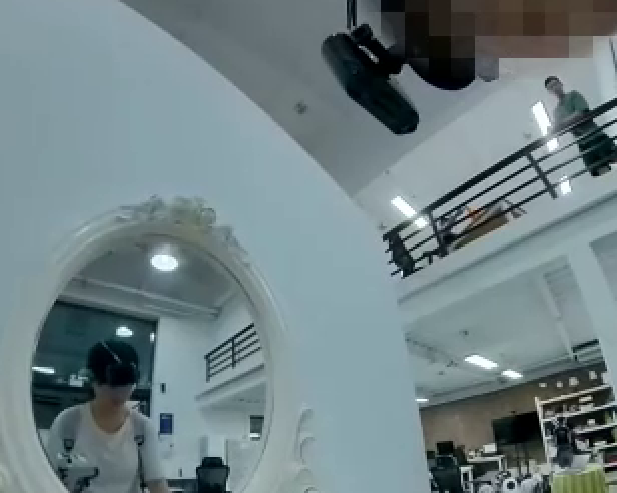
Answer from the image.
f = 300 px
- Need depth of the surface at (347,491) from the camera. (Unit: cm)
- 52.3 centimetres
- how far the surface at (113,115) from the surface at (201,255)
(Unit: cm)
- 43.5 centimetres
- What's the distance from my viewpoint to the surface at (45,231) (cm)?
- 43.6 centimetres
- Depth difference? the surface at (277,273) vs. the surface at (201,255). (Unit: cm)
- 11.6 centimetres
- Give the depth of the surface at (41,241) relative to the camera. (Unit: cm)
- 42.2 centimetres
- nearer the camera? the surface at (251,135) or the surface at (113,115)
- the surface at (113,115)
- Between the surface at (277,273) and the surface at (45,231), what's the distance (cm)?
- 50.4 centimetres
